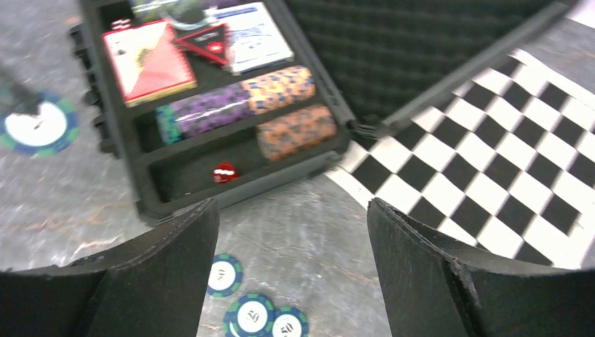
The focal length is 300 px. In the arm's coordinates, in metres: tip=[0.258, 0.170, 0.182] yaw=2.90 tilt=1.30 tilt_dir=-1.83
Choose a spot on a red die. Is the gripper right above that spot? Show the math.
Red die: pixel (226, 173)
Where the gripper would land: (286, 254)
Offset right in the image: about -0.057 m
Offset up in the image: about 0.063 m
Image right, in the arm's axes = (cos(yaw), sin(yaw)) = (cos(2.90), sin(2.90)) = (-0.971, 0.239)
Image up, in the arm's axes = (-sin(yaw), cos(yaw)) = (-0.239, -0.971)
Move = offset right * image right + offset up * image up = -0.057 * (-0.971, 0.239) + 0.063 * (-0.239, -0.971) = (0.040, -0.075) m
Target = tip + move = (0.258, 0.170) + (0.040, -0.075) = (0.298, 0.095) m
Distance to move = sqrt(0.040^2 + (-0.075)^2) = 0.085 m
Lined up (within 0.02 m)? 0.085 >= 0.02, so no
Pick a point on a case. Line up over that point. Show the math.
Case: pixel (353, 29)
Where the gripper would land: (286, 254)
Offset right in the image: about 0.070 m
Offset up in the image: about 0.229 m
Image right, in the arm's axes = (cos(yaw), sin(yaw)) = (cos(2.90), sin(2.90)) = (-0.971, 0.239)
Image up, in the arm's axes = (-sin(yaw), cos(yaw)) = (-0.239, -0.971)
Move = offset right * image right + offset up * image up = 0.070 * (-0.971, 0.239) + 0.229 * (-0.239, -0.971) = (-0.123, -0.206) m
Target = tip + move = (0.258, 0.170) + (-0.123, -0.206) = (0.135, -0.036) m
Distance to move = sqrt((-0.123)^2 + (-0.206)^2) = 0.240 m
Already lined up (within 0.02 m)? 0.240 >= 0.02, so no
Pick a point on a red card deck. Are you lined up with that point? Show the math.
Red card deck: pixel (149, 63)
Where the gripper would land: (286, 254)
Offset right in the image: about -0.139 m
Offset up in the image: about 0.172 m
Image right, in the arm's axes = (cos(yaw), sin(yaw)) = (cos(2.90), sin(2.90)) = (-0.971, 0.239)
Image up, in the arm's axes = (-sin(yaw), cos(yaw)) = (-0.239, -0.971)
Move = offset right * image right + offset up * image up = -0.139 * (-0.971, 0.239) + 0.172 * (-0.239, -0.971) = (0.094, -0.200) m
Target = tip + move = (0.258, 0.170) + (0.094, -0.200) = (0.352, -0.030) m
Distance to move = sqrt(0.094^2 + (-0.200)^2) = 0.221 m
Lined up (within 0.02 m)? 0.221 >= 0.02, so no
